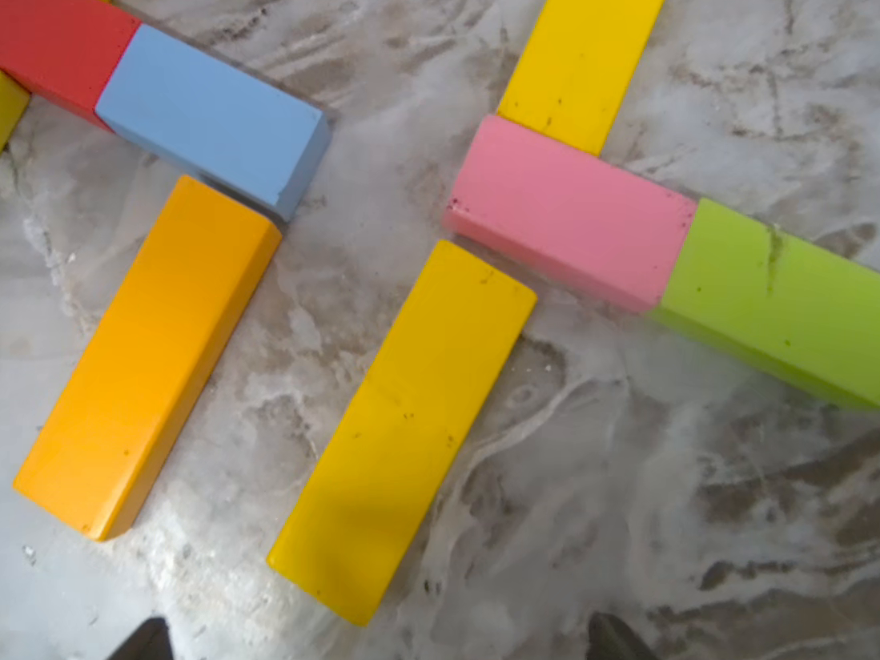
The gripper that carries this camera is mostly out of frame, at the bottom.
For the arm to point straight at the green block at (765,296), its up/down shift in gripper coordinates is 4 centimetres up.
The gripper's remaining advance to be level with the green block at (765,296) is 6 centimetres.
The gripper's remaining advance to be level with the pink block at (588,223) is 8 centimetres.
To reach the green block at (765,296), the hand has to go right.
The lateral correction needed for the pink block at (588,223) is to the right.
